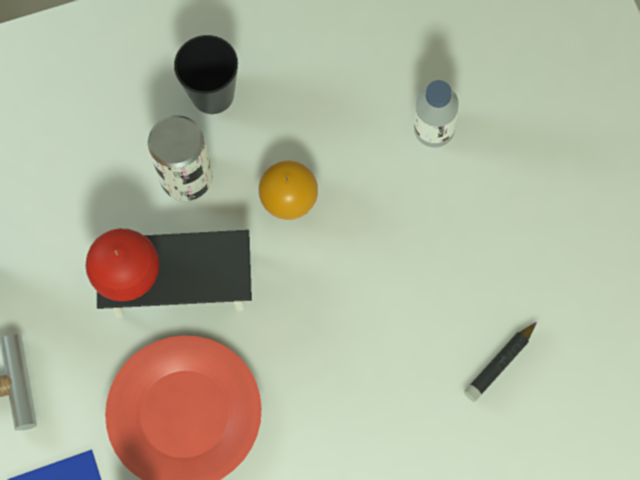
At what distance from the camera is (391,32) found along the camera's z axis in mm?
1942

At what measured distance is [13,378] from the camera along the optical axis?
1786 mm

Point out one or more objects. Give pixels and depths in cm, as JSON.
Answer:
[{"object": "plate", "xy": [183, 410], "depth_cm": 179.2}, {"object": "cup", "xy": [207, 72], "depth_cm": 191.7}]

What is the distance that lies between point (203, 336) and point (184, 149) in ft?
0.747

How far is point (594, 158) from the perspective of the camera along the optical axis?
188.2 centimetres

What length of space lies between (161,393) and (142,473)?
0.098 meters

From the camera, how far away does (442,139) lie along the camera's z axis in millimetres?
1870

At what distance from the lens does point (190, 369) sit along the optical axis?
5.926 ft

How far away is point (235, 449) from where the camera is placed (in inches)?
69.57

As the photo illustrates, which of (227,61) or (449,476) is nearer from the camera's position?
(449,476)

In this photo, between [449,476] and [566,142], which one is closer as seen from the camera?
[449,476]

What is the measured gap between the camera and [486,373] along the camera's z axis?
5.848ft

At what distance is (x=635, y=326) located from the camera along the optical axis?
1814 mm

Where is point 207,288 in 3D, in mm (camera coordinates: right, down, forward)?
(-131, 56, 1777)

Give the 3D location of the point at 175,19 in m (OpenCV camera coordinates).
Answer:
(-0.185, -0.283, 1.955)

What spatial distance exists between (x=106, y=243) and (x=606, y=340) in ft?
1.964

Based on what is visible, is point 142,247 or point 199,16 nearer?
point 142,247

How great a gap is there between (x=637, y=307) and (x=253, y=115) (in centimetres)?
52.7
